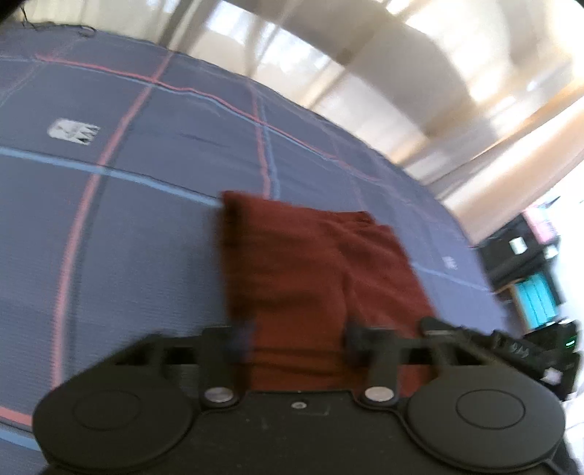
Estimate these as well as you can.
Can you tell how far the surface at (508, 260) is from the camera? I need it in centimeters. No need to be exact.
134 centimeters.
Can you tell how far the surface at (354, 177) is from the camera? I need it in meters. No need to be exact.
0.40 meters.
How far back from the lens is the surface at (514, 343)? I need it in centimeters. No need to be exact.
15 centimeters.
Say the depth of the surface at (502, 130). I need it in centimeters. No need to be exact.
55 centimeters.
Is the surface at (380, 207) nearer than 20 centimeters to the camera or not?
No.
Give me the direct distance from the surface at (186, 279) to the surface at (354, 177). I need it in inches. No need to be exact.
12 inches.
